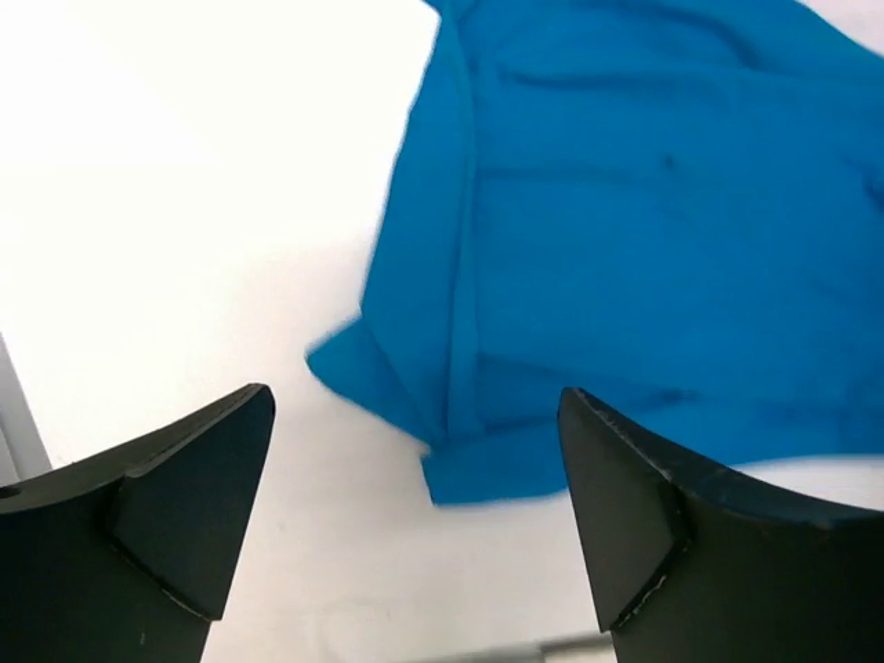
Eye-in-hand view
tool tip to the blue t-shirt seen at (636,235) along axis:
18.0 cm.
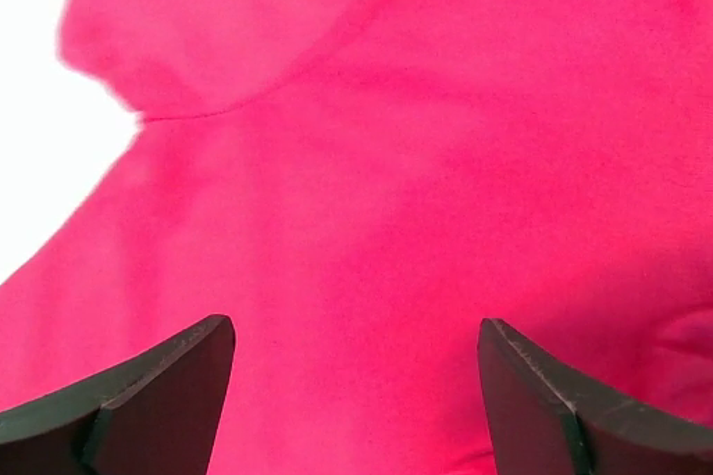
tool tip to the pink shirt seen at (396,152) along axis:
8.9 cm.
